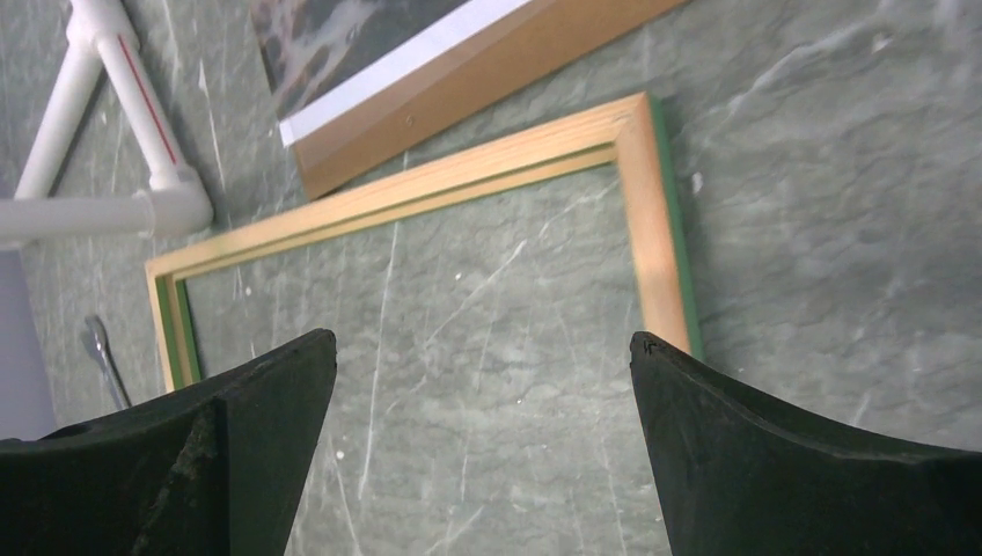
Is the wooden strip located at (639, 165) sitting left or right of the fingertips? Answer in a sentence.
For alignment with the wooden strip located at (639, 165), the direction of travel is right.
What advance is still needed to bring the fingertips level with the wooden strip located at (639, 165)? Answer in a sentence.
To be level with the wooden strip located at (639, 165), the gripper must still advance 7.5 centimeters.
